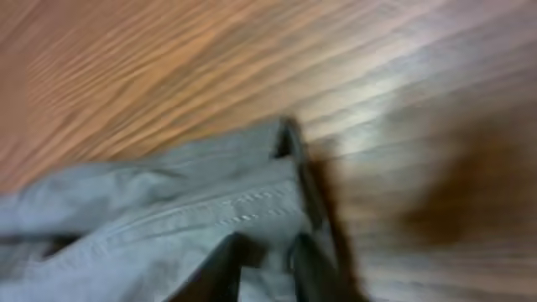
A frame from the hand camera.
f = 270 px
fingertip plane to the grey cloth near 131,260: 48 millimetres
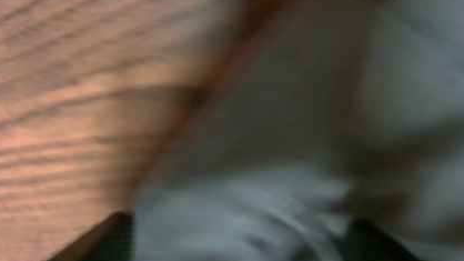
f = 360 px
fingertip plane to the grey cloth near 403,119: 12 millimetres
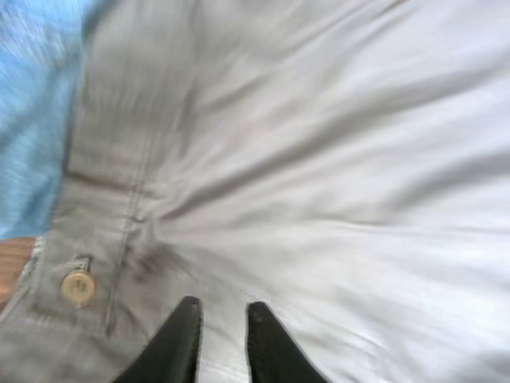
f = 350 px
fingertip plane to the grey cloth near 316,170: 98 millimetres
